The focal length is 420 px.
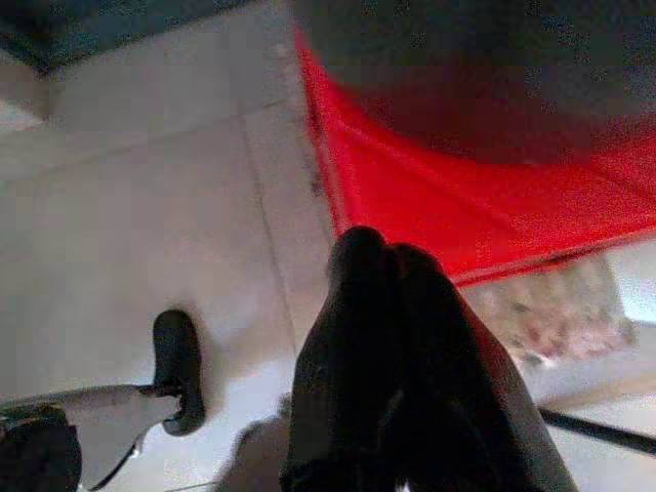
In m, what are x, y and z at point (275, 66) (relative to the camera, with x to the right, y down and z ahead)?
(-0.086, -0.281, 0.656)

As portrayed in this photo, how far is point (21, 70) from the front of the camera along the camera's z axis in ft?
2.19

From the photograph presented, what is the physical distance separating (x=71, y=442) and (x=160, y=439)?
310 millimetres

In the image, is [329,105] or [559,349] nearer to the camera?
[329,105]

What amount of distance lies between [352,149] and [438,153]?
0.05 meters

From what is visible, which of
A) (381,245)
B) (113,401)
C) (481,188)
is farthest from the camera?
(113,401)

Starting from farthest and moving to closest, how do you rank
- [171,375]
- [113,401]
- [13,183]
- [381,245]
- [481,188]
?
[13,183]
[171,375]
[113,401]
[481,188]
[381,245]

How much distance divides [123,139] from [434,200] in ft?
1.99

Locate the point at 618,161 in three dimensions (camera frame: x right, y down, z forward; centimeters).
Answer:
(16.2, -4.6, 23.1)

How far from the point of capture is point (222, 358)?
63.8cm

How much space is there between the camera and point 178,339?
0.62 m

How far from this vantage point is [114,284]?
0.66m

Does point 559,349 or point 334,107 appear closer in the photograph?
point 334,107

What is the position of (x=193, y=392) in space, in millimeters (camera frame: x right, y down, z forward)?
(-203, 222, 614)

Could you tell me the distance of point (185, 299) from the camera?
645mm

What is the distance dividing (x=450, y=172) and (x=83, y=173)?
0.65 m

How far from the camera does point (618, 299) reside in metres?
0.60

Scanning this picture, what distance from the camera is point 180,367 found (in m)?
0.60

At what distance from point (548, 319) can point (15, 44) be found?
3.026 feet

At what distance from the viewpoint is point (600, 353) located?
595mm

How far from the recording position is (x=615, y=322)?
0.60 m

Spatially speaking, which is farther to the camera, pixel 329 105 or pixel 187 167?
pixel 187 167

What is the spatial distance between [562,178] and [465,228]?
6.1cm
